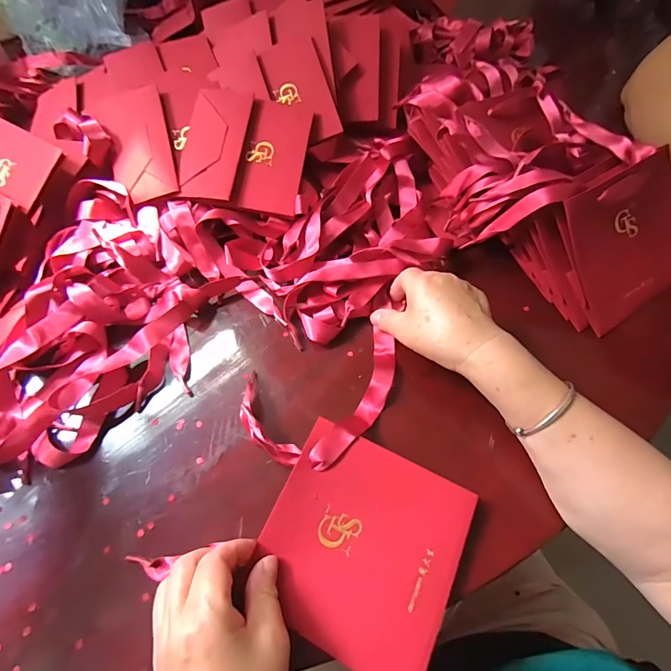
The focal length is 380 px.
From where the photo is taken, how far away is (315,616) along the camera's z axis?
0.870 feet

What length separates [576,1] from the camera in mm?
1024

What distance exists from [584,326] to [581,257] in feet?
0.23

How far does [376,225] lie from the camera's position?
0.45m

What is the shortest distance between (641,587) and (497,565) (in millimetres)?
96

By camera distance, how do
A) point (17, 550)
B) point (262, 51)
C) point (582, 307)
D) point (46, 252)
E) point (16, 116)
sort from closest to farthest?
point (17, 550), point (582, 307), point (46, 252), point (262, 51), point (16, 116)

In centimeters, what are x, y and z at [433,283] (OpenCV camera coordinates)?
(8.4, -4.5, 32.7)

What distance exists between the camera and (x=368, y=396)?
34.6cm

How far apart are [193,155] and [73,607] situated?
0.44m

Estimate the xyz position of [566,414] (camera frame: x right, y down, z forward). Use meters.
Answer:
(0.167, 0.057, 0.275)

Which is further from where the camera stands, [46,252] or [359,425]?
[46,252]

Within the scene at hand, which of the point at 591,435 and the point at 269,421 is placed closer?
the point at 591,435

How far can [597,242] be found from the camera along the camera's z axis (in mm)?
361

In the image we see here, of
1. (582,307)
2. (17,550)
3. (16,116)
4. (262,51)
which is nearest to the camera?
(17,550)

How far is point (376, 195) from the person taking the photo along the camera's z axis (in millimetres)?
456

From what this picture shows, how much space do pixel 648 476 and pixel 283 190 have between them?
419 millimetres

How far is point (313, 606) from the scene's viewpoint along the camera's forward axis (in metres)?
0.27

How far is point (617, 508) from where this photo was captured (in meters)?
0.25

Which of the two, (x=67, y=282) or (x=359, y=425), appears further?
(x=67, y=282)

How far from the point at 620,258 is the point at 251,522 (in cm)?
41.9

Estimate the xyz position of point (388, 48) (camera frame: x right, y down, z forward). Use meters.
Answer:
(0.071, -0.382, 0.508)

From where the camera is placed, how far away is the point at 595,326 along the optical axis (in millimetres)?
374

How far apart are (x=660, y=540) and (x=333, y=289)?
0.31m
